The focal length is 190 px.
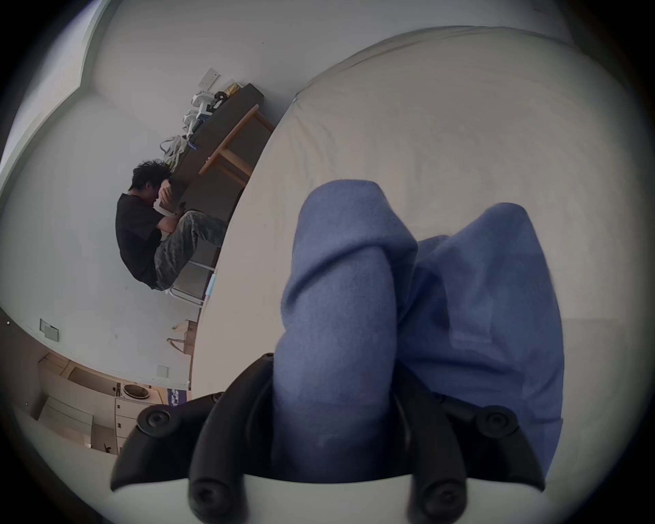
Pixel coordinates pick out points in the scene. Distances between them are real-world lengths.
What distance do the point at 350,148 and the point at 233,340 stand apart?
344 mm

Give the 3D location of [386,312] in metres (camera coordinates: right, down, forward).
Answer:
(0.024, 0.020, 0.074)

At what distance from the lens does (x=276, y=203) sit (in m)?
0.33

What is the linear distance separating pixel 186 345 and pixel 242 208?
1.06 meters

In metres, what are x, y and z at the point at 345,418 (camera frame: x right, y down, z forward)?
(0.007, 0.059, 0.058)

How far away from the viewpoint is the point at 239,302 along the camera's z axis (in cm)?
28.3

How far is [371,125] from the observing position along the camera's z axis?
10.08 inches

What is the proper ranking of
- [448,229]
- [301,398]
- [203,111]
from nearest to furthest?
[301,398] < [448,229] < [203,111]

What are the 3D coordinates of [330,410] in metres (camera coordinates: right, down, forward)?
(0.001, 0.055, 0.058)

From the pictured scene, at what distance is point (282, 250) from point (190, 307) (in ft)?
4.74

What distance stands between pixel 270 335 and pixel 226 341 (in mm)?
117

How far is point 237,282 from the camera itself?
1.011 ft

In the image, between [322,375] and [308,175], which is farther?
[308,175]

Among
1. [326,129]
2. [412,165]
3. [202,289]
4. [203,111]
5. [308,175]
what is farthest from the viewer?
[202,289]

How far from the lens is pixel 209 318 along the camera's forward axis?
0.34m

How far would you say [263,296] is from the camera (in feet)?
0.82

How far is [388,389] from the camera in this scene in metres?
0.07

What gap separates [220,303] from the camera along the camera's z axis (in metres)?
0.33

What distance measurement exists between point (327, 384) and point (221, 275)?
37.3cm

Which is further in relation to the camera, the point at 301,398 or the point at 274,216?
the point at 274,216

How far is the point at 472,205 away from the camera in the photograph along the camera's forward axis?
13.1 centimetres

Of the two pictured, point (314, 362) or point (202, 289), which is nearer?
point (314, 362)

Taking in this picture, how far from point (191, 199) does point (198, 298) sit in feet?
2.66
